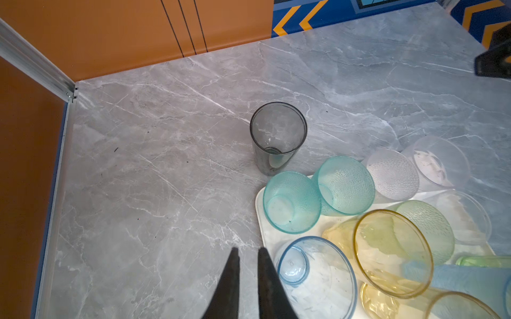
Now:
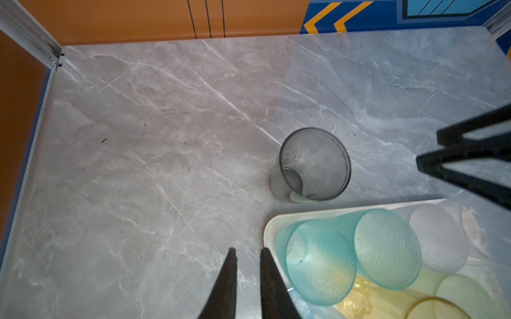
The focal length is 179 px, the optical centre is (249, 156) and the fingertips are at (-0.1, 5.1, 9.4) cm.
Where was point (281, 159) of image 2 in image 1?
[253, 135]
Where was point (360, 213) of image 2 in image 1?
[322, 163]
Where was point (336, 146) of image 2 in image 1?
[295, 113]
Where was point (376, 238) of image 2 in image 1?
[337, 180]
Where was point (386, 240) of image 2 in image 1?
[345, 180]
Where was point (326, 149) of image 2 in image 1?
[289, 118]
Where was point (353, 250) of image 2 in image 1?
[319, 192]
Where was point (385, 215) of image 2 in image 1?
[342, 160]
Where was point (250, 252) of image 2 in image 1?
[246, 221]
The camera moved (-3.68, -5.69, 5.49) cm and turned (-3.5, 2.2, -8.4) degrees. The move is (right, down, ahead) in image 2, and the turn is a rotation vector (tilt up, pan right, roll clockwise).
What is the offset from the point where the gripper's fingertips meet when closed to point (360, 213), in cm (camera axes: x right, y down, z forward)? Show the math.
In image 1: (322, 163)
Lens distortion: small
With the camera's turn undone = (322, 163) rotated by (3.5, -2.2, 8.4) degrees = (313, 162)
Parallax in y = 162 - 213 = -51 px
Pixels from centre = 162 - 156 = 6 px
Depth = (focal length × move down - pixels from centre × move ahead) / parallax = (179 × (-5.69) - 6 × 5.49) / (-51) = (-1018.51 - 32.94) / (-51) = -1051.45 / (-51) = 20.6 cm
Right of the camera ≈ 12.8 cm
Down from the camera ≈ 6.2 cm
From the fingertips = (right, down, depth) - fingertips = (12.8, 6.2, 20.6) - (-0.1, 5.1, 9.4) = (12.9, 1.1, 11.2) cm
Is that point where the fingertips would close? no
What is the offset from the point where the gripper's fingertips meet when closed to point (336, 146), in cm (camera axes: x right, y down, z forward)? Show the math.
In image 1: (295, 113)
Lens distortion: small
With the camera's turn undone = (295, 113) rotated by (3.5, -2.2, 8.4) degrees = (295, 109)
Parallax in x = 295 - 336 = -41 px
Pixels from centre = 295 - 249 = 46 px
Depth = (focal length × move right - pixels from centre × move ahead) / parallax = (179 × (-3.68) - 46 × 5.49) / (-41) = (-658.72 - 252.54) / (-41) = -911.26 / (-41) = 22.2 cm
Right of the camera = (x - centre x) × depth / focal length = (336 - 249) × 22.2 / 179 = 10.8 cm
Down from the camera = (y - centre y) × depth / focal length = (146 - 156) × 22.2 / 179 = -1.2 cm
From the fingertips = (right, down, depth) - fingertips = (10.8, -1.2, 22.2) - (-0.1, 5.1, 9.4) = (10.9, -6.3, 12.8) cm
Is that point where the fingertips would close? no
